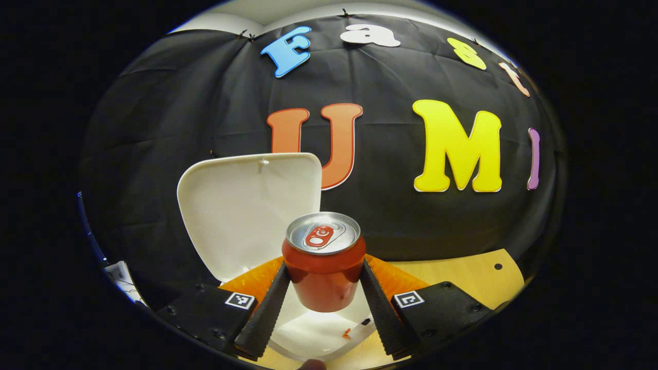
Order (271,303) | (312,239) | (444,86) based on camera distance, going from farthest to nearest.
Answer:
(444,86), (312,239), (271,303)

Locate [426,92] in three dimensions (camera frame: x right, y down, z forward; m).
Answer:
(0.284, -0.317, 0.333)

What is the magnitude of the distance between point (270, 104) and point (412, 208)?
0.582 meters

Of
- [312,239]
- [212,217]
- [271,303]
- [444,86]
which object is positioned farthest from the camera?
[444,86]

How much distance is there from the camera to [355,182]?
1.465 feet

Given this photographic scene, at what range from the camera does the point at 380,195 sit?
434mm

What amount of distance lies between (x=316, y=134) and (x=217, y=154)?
1.385 feet

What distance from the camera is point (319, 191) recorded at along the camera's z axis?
245mm

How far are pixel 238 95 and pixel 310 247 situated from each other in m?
0.687

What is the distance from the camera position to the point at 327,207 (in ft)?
1.587

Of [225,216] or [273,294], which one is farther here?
[225,216]

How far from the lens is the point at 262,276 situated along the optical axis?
9.5cm

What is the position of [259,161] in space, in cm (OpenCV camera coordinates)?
(-7.1, -3.3, 15.6)

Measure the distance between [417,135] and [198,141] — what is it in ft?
2.472

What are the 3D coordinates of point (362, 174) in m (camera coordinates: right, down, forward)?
(0.091, -0.045, 0.436)

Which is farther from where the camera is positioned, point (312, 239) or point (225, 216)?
point (225, 216)

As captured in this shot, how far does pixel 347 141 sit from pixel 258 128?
306mm

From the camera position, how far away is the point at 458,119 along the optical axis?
0.319m

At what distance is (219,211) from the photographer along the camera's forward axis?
0.443 feet

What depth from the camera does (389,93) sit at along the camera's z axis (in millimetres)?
367

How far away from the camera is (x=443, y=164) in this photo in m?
0.361

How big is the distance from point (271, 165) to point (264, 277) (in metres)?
0.126

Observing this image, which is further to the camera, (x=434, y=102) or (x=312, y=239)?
(x=434, y=102)
